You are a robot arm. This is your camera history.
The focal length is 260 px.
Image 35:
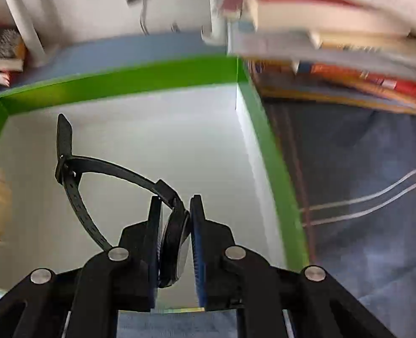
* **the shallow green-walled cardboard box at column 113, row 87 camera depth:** 23.6 cm
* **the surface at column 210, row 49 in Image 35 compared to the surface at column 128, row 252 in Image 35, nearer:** The surface at column 128, row 252 in Image 35
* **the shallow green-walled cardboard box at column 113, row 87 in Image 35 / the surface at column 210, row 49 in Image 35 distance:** 20.3 cm
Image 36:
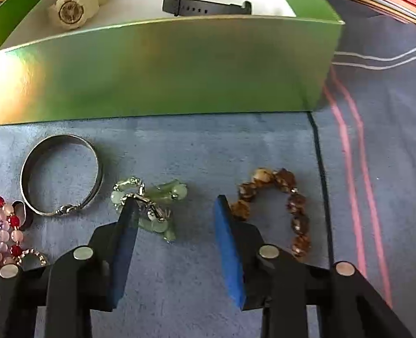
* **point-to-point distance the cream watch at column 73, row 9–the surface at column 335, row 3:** 30.9 cm
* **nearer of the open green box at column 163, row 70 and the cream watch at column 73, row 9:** The open green box
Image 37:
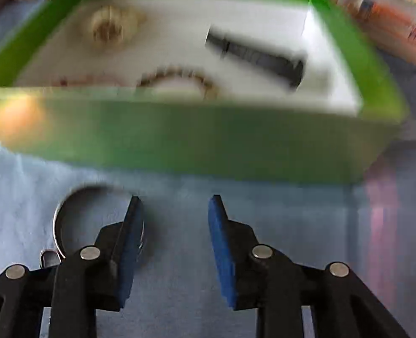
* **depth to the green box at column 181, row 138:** 13.4 cm
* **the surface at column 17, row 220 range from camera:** 14.9 cm
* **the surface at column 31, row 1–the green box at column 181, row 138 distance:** 46.8 cm
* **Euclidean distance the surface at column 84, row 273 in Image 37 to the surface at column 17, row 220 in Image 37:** 13.1 cm
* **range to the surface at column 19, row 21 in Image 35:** 30.8 cm
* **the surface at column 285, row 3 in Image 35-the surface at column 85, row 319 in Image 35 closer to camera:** The surface at column 85, row 319 in Image 35
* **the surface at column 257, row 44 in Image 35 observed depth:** 22.0 cm
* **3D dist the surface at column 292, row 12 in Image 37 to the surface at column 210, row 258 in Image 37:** 26.4 cm
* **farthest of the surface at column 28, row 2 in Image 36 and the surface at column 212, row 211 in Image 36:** The surface at column 28, row 2 in Image 36
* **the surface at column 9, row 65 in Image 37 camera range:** 15.1 cm
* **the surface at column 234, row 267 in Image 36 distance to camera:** 8.2 cm
